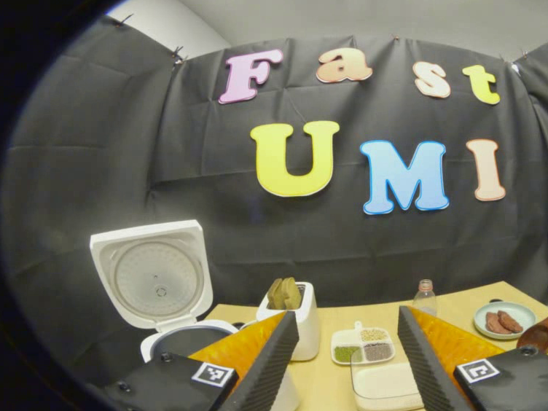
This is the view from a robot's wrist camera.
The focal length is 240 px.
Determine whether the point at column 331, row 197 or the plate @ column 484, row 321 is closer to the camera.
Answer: The plate @ column 484, row 321.
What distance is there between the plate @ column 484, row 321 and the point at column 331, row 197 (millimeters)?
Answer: Around 762 millimeters.
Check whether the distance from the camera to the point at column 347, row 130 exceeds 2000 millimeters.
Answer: Nope.
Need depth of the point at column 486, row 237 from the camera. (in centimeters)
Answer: Around 67.3 centimeters.
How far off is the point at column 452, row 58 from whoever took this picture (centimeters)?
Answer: Around 68.6 centimeters.
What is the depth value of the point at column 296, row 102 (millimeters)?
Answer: Around 926 millimeters.
